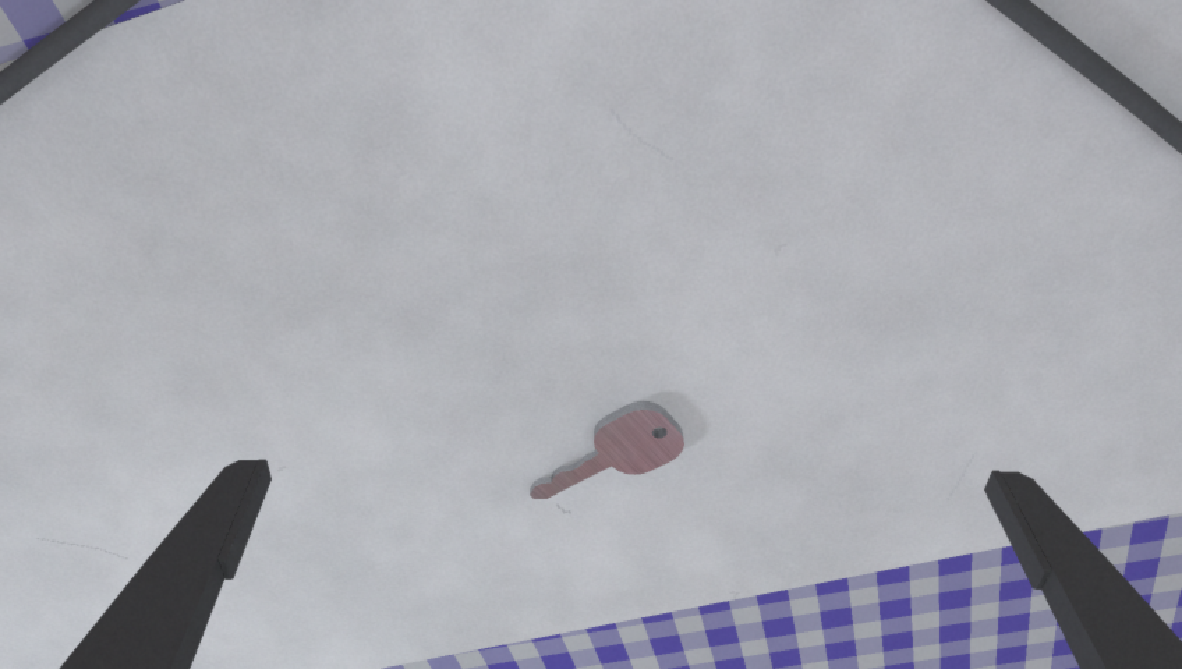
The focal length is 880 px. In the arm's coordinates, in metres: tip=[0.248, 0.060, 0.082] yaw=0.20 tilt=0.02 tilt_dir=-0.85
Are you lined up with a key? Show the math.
Key: at (620, 448)
Spot straight below the gripper: (613, 219)
Gap right in the picture ≈ 0.005 m
Gap up in the picture ≈ -0.067 m
Picture right, in the arm's axes = (cos(yaw), sin(yaw)) = (cos(0.20), sin(0.20)) = (0.980, 0.199)
Picture up, in the arm's axes = (-sin(yaw), cos(yaw)) = (-0.199, 0.980)
Move = gap right · picture right + gap up · picture up = 0.005 · (0.980, 0.199) + (-0.067) · (-0.199, 0.980) = (0.018, -0.065) m
New position = tip + move = (0.248, 0.060) + (0.018, -0.065) = (0.266, -0.005) m
Length of the move = √(0.018² + (-0.065)²) = 0.067 m
Lined up (within 0.02 m)? 0.067 ≥ 0.02, so no
